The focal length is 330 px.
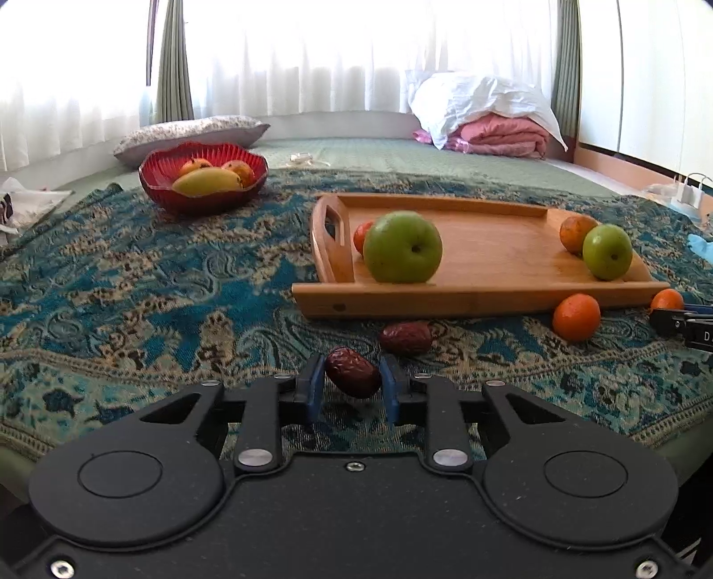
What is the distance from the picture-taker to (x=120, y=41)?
3.084 feet

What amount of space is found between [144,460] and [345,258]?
241 millimetres

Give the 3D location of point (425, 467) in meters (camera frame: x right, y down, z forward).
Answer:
(0.014, 0.038, 0.058)

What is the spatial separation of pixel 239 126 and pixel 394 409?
1.407m

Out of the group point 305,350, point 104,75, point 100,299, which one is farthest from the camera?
point 104,75

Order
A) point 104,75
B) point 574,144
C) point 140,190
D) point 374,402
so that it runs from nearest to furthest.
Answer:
point 374,402
point 140,190
point 104,75
point 574,144

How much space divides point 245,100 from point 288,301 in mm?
1700

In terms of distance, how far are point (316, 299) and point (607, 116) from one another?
177.9 cm

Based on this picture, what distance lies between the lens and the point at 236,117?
124.0 cm

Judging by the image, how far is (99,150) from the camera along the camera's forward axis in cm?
101.3

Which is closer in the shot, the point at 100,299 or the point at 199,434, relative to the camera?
the point at 199,434

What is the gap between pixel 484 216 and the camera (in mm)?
435

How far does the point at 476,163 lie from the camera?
1033 mm

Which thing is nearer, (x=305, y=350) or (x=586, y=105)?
(x=305, y=350)

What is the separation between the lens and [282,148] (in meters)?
1.220

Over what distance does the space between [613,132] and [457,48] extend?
3.057 feet

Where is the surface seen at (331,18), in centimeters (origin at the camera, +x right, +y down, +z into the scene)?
(-12.0, -135.1, 132.2)

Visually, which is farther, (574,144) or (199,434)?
(574,144)

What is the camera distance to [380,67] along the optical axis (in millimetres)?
1471

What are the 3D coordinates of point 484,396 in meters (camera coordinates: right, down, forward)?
(0.040, 0.036, 0.092)

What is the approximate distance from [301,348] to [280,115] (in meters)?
1.708

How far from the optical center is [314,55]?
1.433 m

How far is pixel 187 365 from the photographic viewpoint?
0.179m
